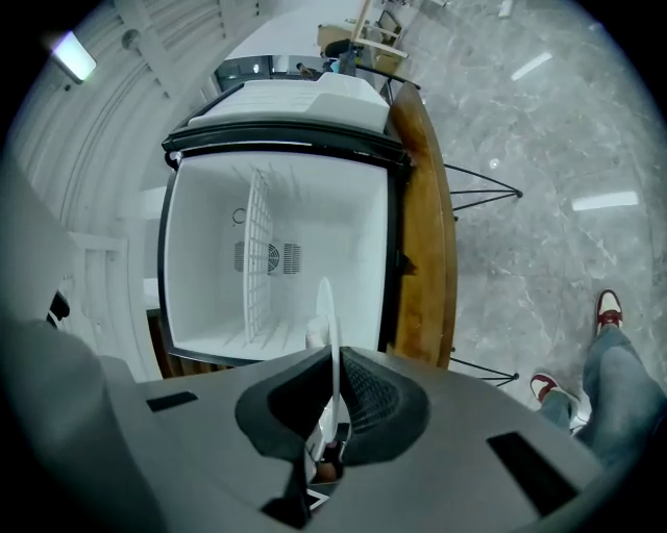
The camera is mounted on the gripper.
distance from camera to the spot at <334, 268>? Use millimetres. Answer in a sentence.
The distance between the lens and the spot at <334, 268> is 450mm.
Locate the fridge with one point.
<276, 250>
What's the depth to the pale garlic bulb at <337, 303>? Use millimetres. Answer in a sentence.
There isn't a pale garlic bulb in this view.
